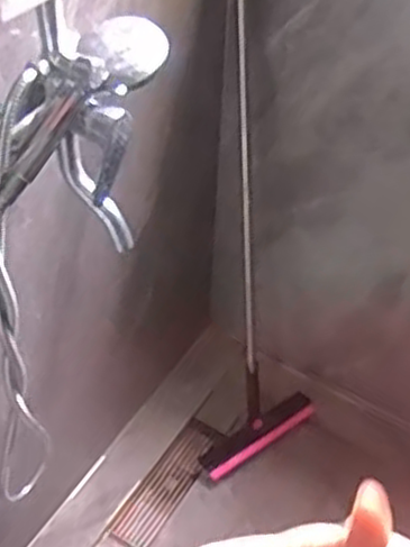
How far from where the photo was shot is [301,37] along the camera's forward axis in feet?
3.872

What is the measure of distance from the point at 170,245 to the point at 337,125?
0.367 m

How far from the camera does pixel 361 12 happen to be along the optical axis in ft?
3.575

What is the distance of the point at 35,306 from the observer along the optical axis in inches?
43.09

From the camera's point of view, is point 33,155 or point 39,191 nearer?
point 33,155

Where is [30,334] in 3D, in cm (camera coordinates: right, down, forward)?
(-23.7, 8.2, 111.2)

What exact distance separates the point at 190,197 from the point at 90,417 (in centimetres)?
41.6

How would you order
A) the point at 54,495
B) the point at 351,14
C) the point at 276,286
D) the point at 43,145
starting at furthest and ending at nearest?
the point at 276,286 → the point at 54,495 → the point at 351,14 → the point at 43,145

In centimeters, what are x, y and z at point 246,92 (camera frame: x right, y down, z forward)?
(6.5, -28.2, 125.0)

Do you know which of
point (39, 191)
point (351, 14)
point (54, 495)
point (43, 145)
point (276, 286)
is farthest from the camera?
point (276, 286)

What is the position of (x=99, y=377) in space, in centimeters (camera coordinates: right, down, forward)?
(-17.9, 17.6, 138.1)

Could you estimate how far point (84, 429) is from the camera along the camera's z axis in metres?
1.399

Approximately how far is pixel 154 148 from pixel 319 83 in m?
0.266

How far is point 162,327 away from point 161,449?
0.227m

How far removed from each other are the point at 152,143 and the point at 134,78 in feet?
1.096

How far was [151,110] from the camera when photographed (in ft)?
3.738

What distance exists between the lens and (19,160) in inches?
32.21

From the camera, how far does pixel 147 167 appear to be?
121.9 cm

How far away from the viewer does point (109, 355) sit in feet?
4.545

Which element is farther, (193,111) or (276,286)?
(276,286)

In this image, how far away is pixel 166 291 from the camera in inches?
58.55

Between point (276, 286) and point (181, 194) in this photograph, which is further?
point (276, 286)

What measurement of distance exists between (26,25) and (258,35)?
41.5 cm
